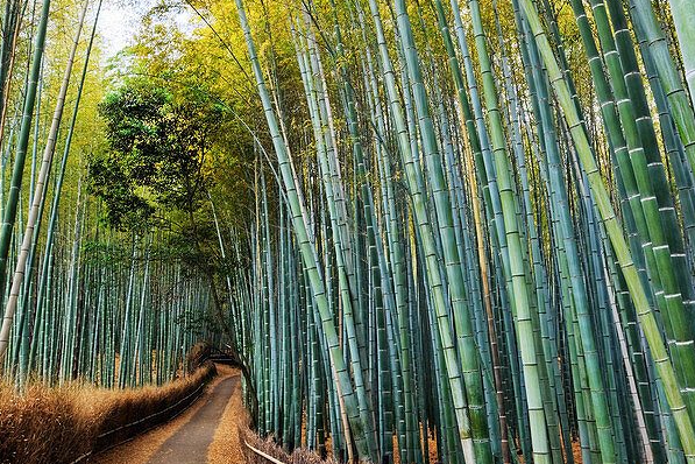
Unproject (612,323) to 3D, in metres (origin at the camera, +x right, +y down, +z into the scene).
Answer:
(1.47, 0.50, 3.32)

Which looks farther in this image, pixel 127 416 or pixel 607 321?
pixel 127 416

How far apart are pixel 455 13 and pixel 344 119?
10.7ft

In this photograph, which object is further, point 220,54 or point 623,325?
point 220,54

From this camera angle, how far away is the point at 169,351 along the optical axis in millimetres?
15456

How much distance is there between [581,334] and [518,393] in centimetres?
182

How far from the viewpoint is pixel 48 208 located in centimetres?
860

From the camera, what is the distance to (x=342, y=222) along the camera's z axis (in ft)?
14.8

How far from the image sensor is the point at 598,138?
471cm

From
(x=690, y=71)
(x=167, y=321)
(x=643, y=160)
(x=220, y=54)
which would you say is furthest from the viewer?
(x=167, y=321)

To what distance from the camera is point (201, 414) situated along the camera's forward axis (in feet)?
46.4

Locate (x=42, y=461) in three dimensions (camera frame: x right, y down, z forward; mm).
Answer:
(-2324, 1726, 4779)

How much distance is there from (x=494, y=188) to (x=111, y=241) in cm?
959

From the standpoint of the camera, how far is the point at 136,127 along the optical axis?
332 inches

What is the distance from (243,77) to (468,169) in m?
2.79

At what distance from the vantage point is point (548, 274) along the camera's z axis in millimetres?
4961

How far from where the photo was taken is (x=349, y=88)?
4.94 metres

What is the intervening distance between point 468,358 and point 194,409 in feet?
44.0

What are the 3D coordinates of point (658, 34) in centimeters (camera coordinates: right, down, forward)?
(91, -58, 167)

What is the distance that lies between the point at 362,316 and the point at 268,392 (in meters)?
3.15

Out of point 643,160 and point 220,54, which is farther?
point 220,54

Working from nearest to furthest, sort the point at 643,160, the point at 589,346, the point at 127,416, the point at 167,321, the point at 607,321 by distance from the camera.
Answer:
the point at 643,160, the point at 589,346, the point at 607,321, the point at 127,416, the point at 167,321

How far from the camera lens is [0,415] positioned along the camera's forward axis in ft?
12.7
